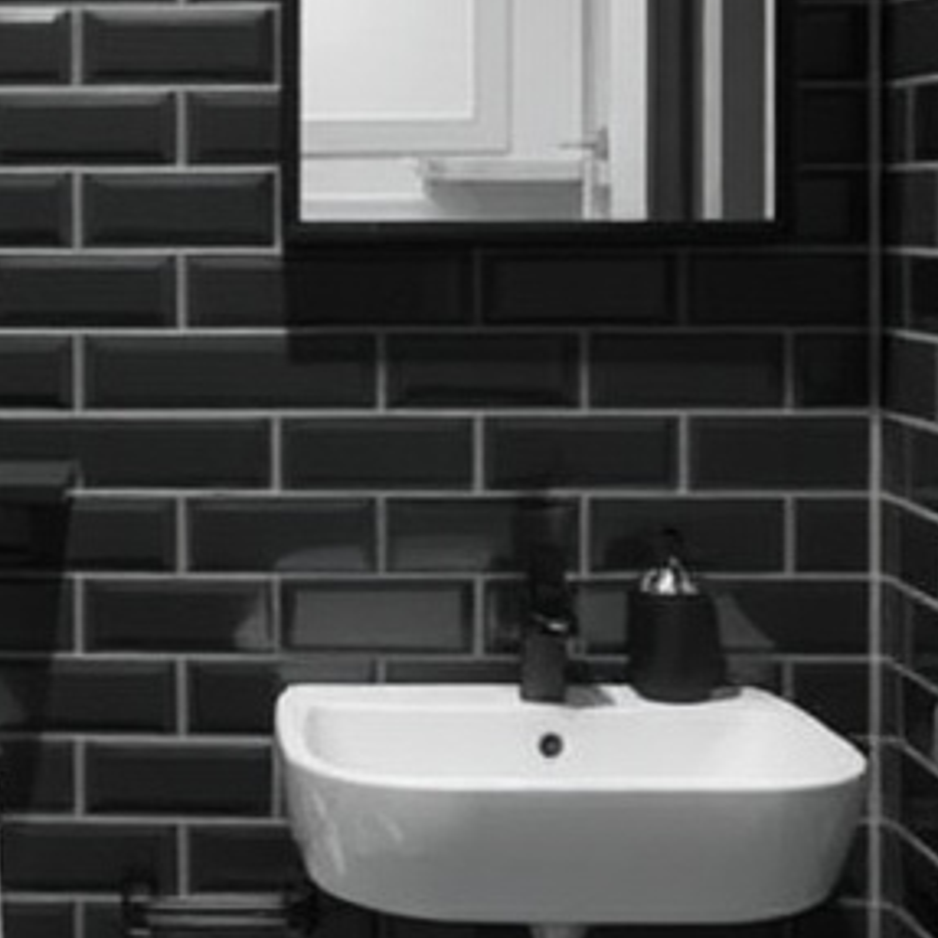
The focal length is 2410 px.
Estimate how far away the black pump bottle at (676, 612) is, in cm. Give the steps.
Edges: (670, 538), (670, 705)
True span ≈ 17.6 cm
Span in the image = 705 - 538 = 167 px
Distance = focal length × true span / span in the image = 2410 × 17.6 / 167 = 254.0 cm
